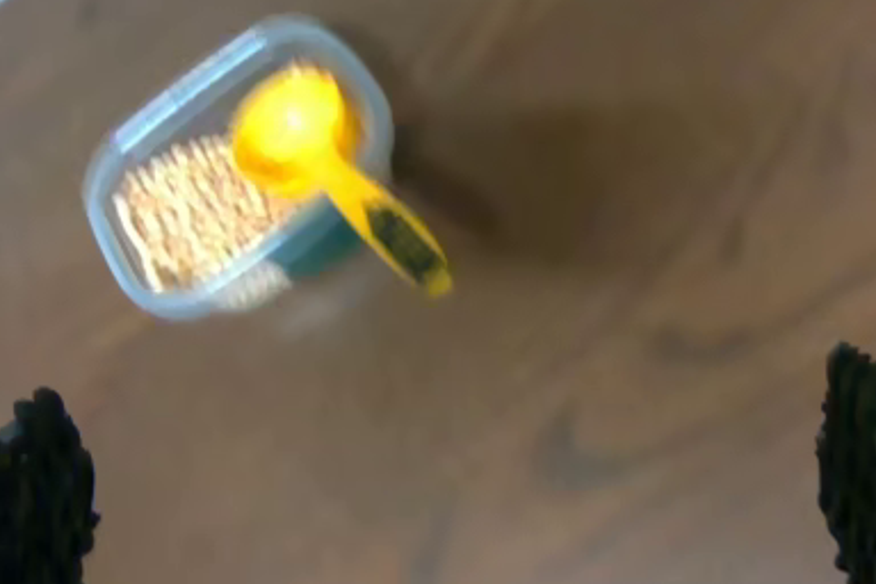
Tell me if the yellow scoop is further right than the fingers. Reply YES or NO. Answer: NO
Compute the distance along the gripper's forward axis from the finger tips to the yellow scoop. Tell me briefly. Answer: Around 28.8 cm forward.
